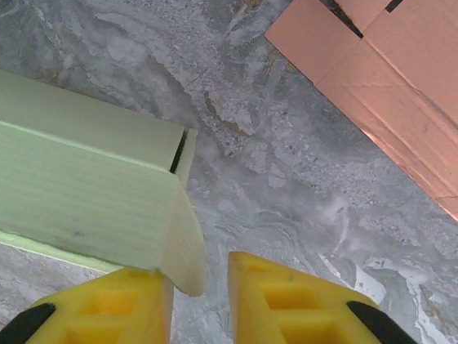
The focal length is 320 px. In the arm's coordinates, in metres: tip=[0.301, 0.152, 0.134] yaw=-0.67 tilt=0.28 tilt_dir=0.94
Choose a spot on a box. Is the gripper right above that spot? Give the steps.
Box: pixel (57, 180)
Spot straight below the gripper: (201, 172)
Gap right in the picture: about -0.042 m
Gap up in the picture: about 0.027 m, after correcting for the viewing angle (in raw pixels, the point is below the landing spot)
Picture right, in the arm's axes = (cos(yaw), sin(yaw)) = (cos(-0.67), sin(-0.67)) = (0.784, -0.621)
Picture up, in the arm's axes = (-sin(yaw), cos(yaw)) = (0.621, 0.784)
Move = gap right * picture right + gap up * picture up = -0.042 * (0.784, -0.621) + 0.027 * (0.621, 0.784) = (-0.016, 0.047) m
New position = tip + move = (0.301, 0.152) + (-0.016, 0.047) = (0.285, 0.199) m
Distance to move = sqrt((-0.016)^2 + 0.047^2) = 0.050 m
Lined up (within 0.02 m)? 0.050 >= 0.02, so no
